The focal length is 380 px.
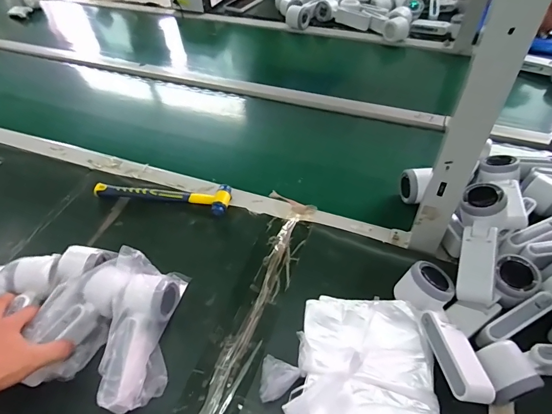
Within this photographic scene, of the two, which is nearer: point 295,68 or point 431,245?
point 431,245

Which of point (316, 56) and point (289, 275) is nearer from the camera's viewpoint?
point (289, 275)

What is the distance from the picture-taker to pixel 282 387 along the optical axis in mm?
435

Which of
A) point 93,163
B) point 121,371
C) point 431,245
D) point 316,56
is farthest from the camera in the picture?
point 316,56

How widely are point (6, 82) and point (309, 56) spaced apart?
115.4cm

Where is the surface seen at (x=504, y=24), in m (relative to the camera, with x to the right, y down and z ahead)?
(0.196, -0.157, 0.323)

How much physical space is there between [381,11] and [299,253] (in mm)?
839

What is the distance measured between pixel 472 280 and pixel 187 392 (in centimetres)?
37.6

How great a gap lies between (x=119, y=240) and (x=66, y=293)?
0.467ft

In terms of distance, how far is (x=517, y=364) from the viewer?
411 mm

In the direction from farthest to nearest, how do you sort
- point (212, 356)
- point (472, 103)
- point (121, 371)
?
point (212, 356) > point (121, 371) > point (472, 103)

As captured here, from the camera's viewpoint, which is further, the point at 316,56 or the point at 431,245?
the point at 316,56

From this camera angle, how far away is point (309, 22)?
111.0 centimetres

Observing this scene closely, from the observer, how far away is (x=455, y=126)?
407 mm

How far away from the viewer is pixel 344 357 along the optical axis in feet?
1.398

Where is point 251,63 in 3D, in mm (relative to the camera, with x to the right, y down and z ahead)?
(-85, -501, 1321)

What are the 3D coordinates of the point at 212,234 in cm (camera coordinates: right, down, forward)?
(-10.4, 4.4, 61.7)

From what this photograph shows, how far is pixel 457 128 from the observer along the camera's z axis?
0.406 meters

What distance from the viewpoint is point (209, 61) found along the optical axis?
52.23 inches

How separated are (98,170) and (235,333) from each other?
1.443 feet

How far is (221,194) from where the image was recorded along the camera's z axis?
0.647 m

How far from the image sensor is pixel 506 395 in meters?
0.404

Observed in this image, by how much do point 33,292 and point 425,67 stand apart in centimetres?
101.7
